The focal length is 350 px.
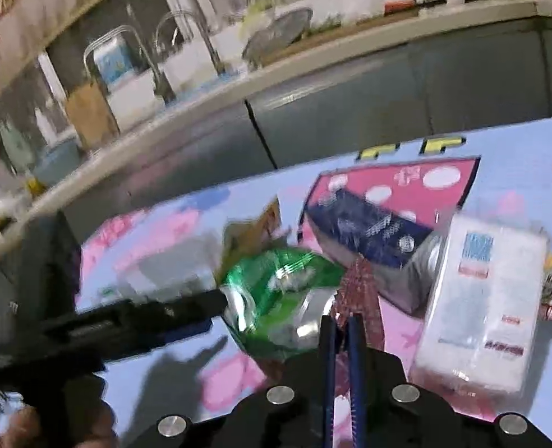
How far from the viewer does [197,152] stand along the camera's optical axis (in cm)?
79.7

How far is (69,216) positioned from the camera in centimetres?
89.9

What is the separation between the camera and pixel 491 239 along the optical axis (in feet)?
0.536

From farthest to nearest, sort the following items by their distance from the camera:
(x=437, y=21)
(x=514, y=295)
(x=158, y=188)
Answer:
(x=158, y=188), (x=437, y=21), (x=514, y=295)

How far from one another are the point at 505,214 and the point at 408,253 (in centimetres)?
12.2

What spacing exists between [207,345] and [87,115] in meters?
1.321

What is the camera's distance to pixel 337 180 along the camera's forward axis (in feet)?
1.376

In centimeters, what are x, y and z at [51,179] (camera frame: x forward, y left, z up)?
(119.8, 93.6, 19.0)

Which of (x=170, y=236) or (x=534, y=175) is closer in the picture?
(x=534, y=175)

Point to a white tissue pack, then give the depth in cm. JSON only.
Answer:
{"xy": [487, 302], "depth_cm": 14.9}

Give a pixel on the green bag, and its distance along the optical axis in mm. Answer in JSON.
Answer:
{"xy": [279, 298], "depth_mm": 232}

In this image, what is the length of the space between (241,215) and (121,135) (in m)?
0.888

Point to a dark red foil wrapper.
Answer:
(361, 291)

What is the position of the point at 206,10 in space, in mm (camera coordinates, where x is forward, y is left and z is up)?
(1201, 318, 862)

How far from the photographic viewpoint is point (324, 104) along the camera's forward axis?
731 mm

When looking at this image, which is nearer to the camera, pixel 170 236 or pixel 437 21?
pixel 170 236

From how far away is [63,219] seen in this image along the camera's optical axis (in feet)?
0.732

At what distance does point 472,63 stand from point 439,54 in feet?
0.297

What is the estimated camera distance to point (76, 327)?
0.163 metres

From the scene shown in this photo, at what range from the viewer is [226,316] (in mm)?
251

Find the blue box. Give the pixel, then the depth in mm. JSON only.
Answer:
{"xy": [368, 229], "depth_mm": 238}
